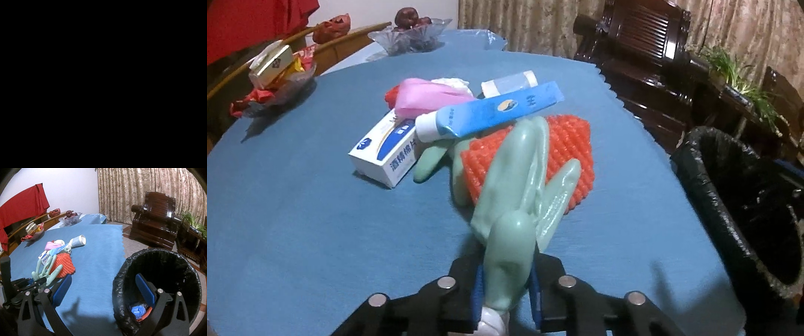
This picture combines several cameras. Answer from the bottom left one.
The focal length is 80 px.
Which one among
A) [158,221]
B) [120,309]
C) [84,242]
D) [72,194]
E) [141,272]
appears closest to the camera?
[120,309]

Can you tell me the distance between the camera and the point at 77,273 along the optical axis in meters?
0.26

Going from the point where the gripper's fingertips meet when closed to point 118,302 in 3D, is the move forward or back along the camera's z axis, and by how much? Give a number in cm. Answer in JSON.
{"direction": "forward", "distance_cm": 2.0}

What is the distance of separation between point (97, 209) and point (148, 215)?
1.69 m

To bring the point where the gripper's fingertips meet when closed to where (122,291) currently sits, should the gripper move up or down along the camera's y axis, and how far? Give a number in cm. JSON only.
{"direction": "down", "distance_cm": 5.5}

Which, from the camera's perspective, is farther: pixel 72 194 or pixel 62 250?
pixel 72 194

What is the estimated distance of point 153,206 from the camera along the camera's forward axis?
4.023 feet

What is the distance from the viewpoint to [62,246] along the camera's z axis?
27.4cm

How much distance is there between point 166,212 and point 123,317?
1.82 meters

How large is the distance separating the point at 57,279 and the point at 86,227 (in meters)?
0.45

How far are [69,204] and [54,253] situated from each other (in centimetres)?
190.7

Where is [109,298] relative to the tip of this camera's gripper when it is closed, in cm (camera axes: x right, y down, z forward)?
(1.5, 8.3, 5.6)

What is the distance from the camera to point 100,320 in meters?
0.14

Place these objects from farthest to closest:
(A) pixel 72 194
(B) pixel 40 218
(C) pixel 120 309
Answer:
(A) pixel 72 194
(B) pixel 40 218
(C) pixel 120 309

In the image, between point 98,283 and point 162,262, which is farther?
point 162,262

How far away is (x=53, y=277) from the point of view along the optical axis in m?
0.21

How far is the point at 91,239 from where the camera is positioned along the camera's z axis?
433mm

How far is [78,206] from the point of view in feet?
6.02

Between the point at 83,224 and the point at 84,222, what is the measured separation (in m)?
0.05

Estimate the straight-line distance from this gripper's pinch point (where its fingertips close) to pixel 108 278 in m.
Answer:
0.12

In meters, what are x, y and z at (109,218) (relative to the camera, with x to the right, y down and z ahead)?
(0.197, -1.101, 2.358)

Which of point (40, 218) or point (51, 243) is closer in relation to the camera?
point (51, 243)

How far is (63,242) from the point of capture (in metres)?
0.36

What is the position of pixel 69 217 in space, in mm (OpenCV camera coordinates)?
(-355, -370, 714)

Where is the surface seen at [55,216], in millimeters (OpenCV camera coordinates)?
(-903, -675, 1182)

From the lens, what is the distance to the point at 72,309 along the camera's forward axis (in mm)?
157

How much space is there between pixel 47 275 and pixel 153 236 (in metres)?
1.30
